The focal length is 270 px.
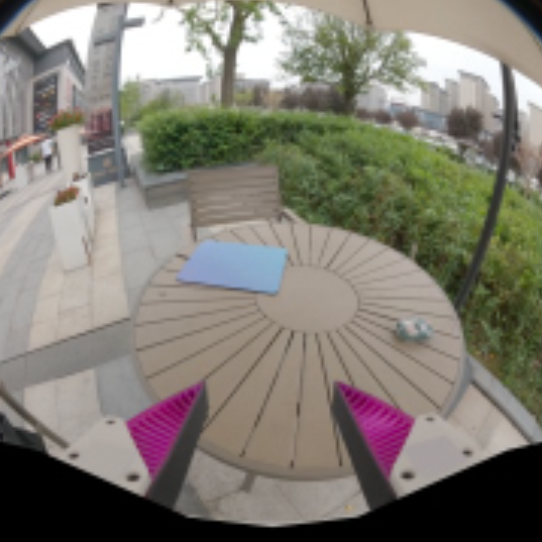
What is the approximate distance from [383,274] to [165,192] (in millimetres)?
3045

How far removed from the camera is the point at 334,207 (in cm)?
254.4

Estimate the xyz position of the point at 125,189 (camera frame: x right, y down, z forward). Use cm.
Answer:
(-253.6, -146.8, 398.6)

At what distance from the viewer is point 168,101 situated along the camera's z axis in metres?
4.352

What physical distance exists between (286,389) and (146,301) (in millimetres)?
382

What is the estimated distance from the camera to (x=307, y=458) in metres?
0.312

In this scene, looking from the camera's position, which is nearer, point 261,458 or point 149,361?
point 261,458

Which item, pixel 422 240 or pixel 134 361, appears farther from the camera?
pixel 422 240

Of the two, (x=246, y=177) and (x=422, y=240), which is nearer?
(x=246, y=177)

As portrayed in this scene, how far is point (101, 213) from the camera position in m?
3.157

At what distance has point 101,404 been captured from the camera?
3.329 feet

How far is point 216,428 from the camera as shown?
348mm

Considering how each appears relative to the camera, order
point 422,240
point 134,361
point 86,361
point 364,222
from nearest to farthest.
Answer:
point 134,361
point 86,361
point 422,240
point 364,222

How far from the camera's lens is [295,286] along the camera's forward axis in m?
0.657

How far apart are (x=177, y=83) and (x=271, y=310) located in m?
5.805

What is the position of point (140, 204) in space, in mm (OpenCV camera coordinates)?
(-1817, -955, 3319)

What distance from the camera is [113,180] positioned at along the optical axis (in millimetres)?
4518

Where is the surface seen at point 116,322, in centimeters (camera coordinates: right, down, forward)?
(-101.5, 32.3, 150.4)

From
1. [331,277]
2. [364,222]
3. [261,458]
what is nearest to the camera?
[261,458]

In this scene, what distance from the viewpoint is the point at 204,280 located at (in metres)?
0.651

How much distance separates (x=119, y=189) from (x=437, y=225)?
476.9 cm

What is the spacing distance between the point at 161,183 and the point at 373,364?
10.633 ft

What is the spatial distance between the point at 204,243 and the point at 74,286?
177.9 centimetres
